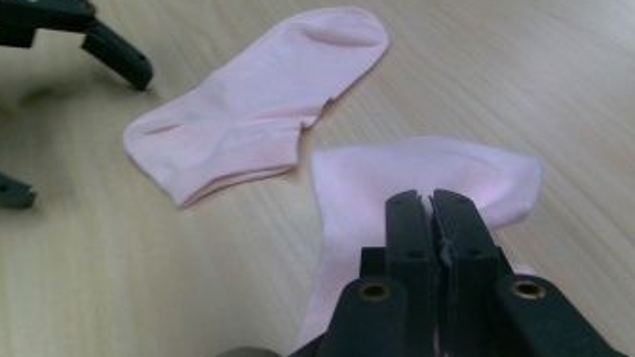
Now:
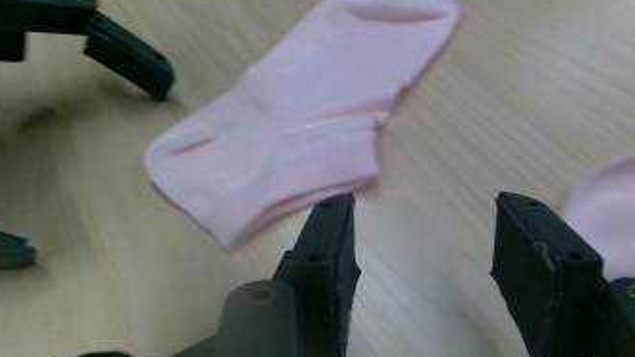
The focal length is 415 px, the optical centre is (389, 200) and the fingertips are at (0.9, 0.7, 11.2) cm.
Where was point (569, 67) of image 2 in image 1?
[463, 96]
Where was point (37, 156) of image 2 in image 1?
[36, 125]
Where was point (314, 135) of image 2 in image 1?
[255, 130]
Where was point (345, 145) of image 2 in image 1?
[276, 139]
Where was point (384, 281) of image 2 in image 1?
[287, 236]
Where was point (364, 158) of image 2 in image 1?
[288, 151]
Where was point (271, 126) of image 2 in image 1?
[224, 120]
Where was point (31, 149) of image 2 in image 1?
[31, 118]
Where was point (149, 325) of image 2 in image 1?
[116, 254]
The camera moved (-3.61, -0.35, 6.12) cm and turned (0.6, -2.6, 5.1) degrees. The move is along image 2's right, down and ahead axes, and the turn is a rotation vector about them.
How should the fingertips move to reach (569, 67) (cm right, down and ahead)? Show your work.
Same point in image 1: (463, 96)
Lens distortion: small
Corrected for the turn = (463, 96) rotated by (-0.6, 2.6, -5.1) degrees = (473, 93)
Shift in x = 473 - 569 = -96 px
Pixels from centre = 473 - 389 = 84 px
Depth = (focal length * move right - pixels from centre * move ahead) / shift = (415 * (-3.61) - 84 * 6.12) / (-96) = (-1498.15 - 514.08) / (-96) = -2012.23 / (-96) = 21.0 cm
Right of the camera: about 9.2 cm
Down from the camera: about -6.8 cm
Offset = (right, down, depth) - fingertips = (9.2, -6.8, 21.0) - (0.9, 0.7, 11.2) = (8.3, -7.5, 9.8) cm
If I closed now, would that point be between the fingertips? no
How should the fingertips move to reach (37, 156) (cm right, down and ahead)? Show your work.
Same point in image 1: (36, 125)
Lens distortion: small
Corrected for the turn = (36, 125) rotated by (-0.6, 2.6, -5.1) degrees = (63, 162)
Shift in x = 63 - 37 = 26 px
Pixels from centre = 63 - 389 = -326 px
Depth = (focal length * move right - pixels from centre * move ahead) / shift = (415 * (-3.61) - (-326) * 6.12) / 26 = (-1498.15 - (-1995.12)) / 26 = 496.97 / 26 = 19.1 cm
Right of the camera: about -16.4 cm
Down from the camera: about -2.1 cm
Offset = (right, down, depth) - fingertips = (-16.4, -2.1, 19.1) - (0.9, 0.7, 11.2) = (-17.3, -2.8, 7.9) cm
If I closed now, would that point be between the fingertips? no
